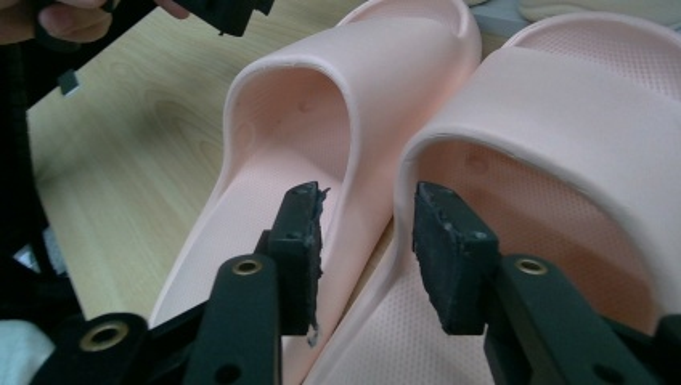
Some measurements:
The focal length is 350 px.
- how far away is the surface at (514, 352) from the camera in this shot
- 6.2 cm.
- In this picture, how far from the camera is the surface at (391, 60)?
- 15.4 cm.
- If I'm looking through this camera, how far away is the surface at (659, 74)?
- 15.7 cm.
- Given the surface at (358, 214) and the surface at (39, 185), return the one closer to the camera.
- The surface at (358, 214).
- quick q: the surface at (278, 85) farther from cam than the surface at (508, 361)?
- Yes.
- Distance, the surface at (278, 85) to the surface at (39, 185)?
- 26.2 cm.
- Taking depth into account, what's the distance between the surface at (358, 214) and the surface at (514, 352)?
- 10.2 cm.
